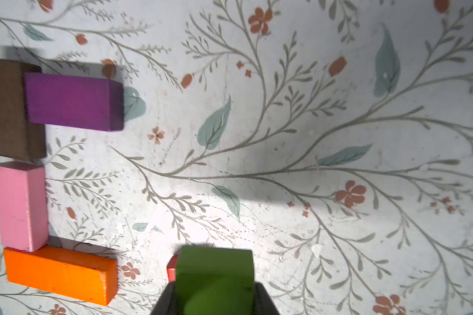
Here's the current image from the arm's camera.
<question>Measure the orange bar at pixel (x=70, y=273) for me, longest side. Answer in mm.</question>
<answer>92 millimetres</answer>
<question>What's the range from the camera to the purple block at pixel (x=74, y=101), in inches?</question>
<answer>5.1 inches</answer>
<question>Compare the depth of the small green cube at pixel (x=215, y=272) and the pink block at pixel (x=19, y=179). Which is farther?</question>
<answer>the pink block</answer>
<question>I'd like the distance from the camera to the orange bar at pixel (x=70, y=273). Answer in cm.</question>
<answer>16.0 centimetres</answer>
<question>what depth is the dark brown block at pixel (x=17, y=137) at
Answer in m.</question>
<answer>0.142 metres</answer>
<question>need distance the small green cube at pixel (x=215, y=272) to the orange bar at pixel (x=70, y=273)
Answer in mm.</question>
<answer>141 millimetres</answer>
